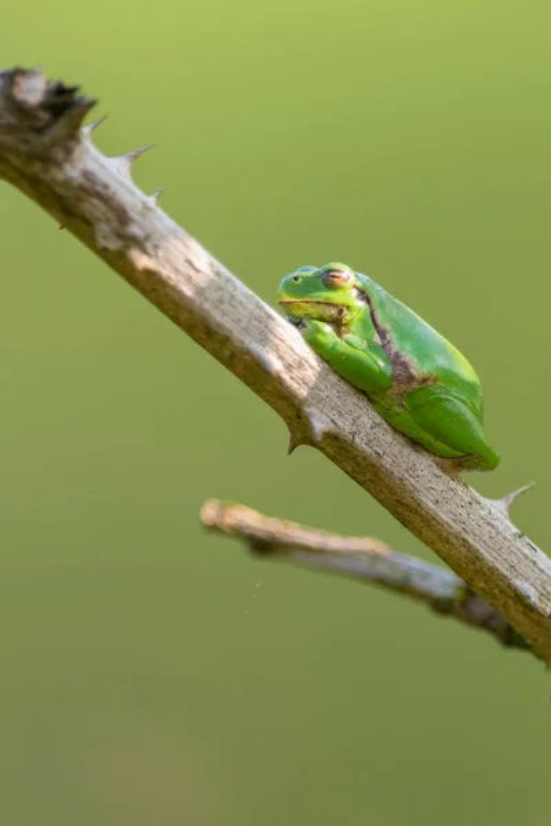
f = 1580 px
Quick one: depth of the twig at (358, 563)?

The camera is 9.3 inches from the twig at (358, 563).

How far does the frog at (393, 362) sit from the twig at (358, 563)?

Somewhere around 1.4 inches.

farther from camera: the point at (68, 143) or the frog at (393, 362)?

The frog at (393, 362) sits farther back.

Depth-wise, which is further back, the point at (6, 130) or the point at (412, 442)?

The point at (412, 442) is deeper.

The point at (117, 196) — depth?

Close to 6.8 inches.

